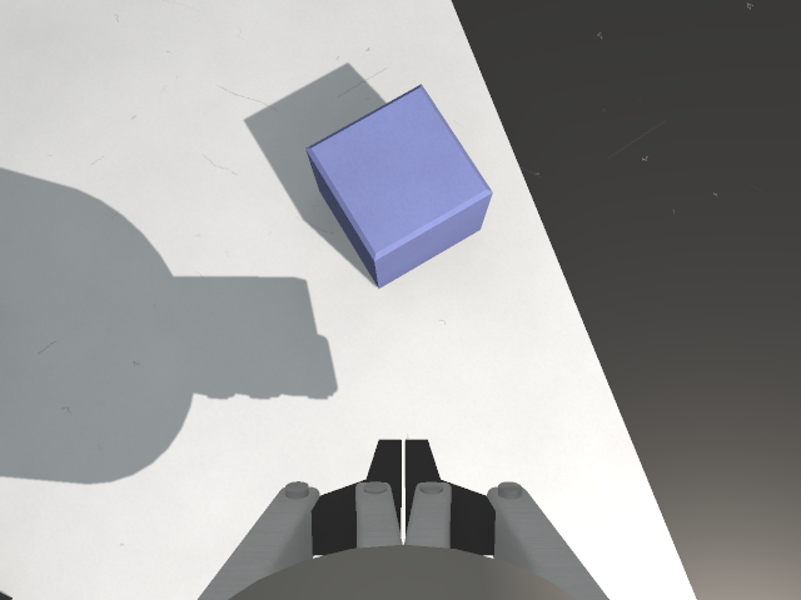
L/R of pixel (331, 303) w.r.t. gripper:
left
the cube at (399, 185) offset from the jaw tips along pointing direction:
3.3 cm
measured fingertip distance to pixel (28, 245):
13.9 cm
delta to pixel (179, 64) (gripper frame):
7.3 cm to the left, 9.8 cm up, 8.8 cm forward
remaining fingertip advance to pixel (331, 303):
5.7 cm
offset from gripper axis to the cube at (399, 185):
0.1 cm to the left, 6.2 cm up
